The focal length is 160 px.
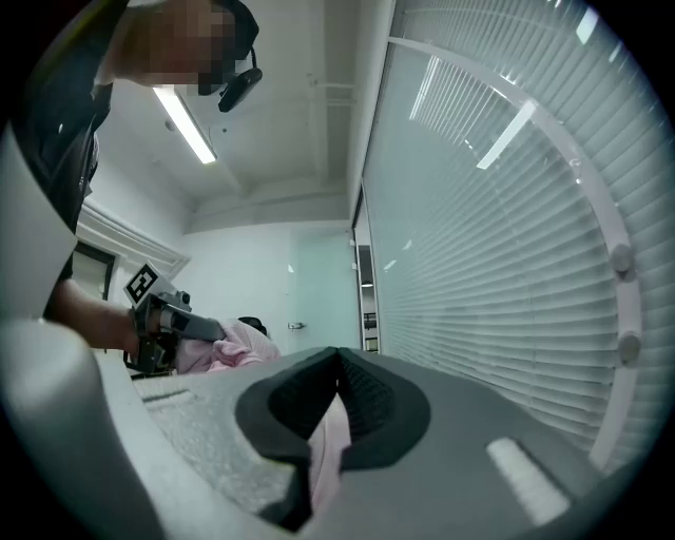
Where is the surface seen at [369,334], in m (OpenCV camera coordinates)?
(0.439, 0.945, 2.164)

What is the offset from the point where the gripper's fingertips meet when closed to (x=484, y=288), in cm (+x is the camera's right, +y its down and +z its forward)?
(35.2, -0.8, 19.0)

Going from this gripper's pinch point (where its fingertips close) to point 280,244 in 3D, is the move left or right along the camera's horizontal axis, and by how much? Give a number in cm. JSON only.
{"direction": "left", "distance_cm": 88.1}

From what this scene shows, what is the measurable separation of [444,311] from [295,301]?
188.3 centimetres

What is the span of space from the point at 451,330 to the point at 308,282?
1.88 m

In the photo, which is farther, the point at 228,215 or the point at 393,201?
the point at 228,215

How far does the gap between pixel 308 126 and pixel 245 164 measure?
1.26 metres

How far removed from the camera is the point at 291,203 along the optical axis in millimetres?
2530

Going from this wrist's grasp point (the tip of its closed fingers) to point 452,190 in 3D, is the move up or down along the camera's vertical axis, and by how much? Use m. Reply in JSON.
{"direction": "up", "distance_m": 0.283}

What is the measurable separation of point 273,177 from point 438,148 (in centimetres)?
299.4

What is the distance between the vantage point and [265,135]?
1.79 m

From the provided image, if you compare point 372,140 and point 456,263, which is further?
point 372,140

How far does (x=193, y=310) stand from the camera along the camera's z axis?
6.589 ft

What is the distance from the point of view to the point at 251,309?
2.04 meters

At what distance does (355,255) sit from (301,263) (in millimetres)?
784

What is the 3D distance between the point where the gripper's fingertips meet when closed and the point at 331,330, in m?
2.00

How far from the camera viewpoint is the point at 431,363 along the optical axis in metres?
0.48

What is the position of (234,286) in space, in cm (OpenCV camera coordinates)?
(-156.4, 25.5, 211.6)

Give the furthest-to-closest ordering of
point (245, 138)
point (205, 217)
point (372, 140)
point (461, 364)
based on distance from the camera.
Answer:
point (205, 217), point (245, 138), point (372, 140), point (461, 364)

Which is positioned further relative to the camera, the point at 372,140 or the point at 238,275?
the point at 238,275

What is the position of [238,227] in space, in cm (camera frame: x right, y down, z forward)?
(-169.7, -71.3, 237.6)

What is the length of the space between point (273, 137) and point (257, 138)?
242 mm

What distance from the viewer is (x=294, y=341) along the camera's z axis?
1929mm

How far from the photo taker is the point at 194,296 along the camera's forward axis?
6.778ft

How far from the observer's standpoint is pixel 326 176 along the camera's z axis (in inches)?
103.46

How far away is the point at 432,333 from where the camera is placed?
1.634ft

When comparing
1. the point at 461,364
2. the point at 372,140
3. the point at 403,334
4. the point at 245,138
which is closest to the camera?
the point at 461,364
